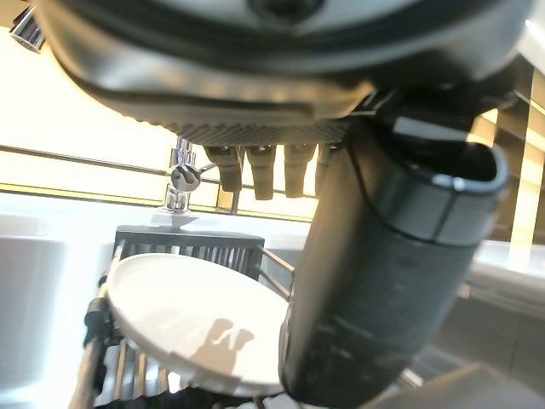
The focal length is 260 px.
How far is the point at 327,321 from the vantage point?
0.066 metres

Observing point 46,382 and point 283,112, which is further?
point 46,382

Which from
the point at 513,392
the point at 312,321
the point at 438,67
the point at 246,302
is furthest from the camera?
the point at 246,302

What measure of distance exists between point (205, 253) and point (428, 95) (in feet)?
1.301

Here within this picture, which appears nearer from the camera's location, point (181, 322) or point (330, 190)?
point (330, 190)

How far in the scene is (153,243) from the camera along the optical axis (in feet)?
1.206

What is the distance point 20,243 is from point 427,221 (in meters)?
0.442

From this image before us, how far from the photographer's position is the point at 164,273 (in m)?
0.286

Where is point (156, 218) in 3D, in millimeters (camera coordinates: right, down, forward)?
(-199, 5, 398)

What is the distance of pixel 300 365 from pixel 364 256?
0.147 feet

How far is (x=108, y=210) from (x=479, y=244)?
0.436 metres

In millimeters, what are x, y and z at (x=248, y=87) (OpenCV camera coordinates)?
(-7, -23, 47)

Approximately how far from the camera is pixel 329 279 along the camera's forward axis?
0.206ft

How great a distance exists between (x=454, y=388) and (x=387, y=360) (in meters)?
0.075

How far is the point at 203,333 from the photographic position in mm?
231

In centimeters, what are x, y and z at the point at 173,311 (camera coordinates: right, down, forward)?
(-10.5, 9.0, 24.2)

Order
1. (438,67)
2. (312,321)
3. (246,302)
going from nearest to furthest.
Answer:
(438,67)
(312,321)
(246,302)

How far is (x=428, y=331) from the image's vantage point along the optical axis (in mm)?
63

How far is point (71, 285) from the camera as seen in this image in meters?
0.346

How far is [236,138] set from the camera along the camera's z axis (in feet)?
0.254

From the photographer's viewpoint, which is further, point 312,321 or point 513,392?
point 513,392

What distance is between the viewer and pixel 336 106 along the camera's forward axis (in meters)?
0.053

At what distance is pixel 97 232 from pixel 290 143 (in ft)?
1.243
